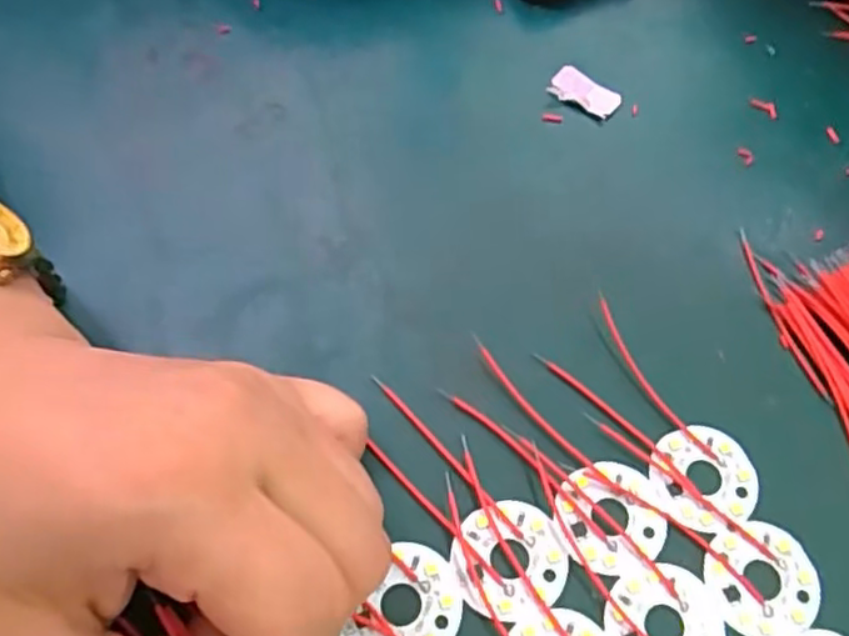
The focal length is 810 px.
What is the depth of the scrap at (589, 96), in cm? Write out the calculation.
Edges: (552, 75), (615, 113)
Actual size ≈ 2.8 cm
Apparent size = sqrt((615 - 552)^2 + (113 - 75)^2) = 74 px
Depth = focal length * actual size / apparent size = 810 * 2.8 / 74 = 30.6 cm
